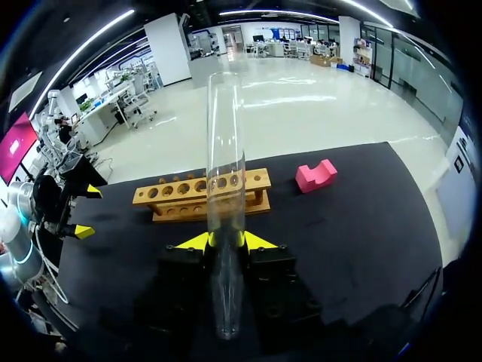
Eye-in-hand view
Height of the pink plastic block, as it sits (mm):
37
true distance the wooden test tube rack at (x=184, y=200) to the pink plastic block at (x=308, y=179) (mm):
244
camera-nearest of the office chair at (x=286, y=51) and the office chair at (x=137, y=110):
office chair at (x=137, y=110)
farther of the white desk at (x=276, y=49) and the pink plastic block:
white desk
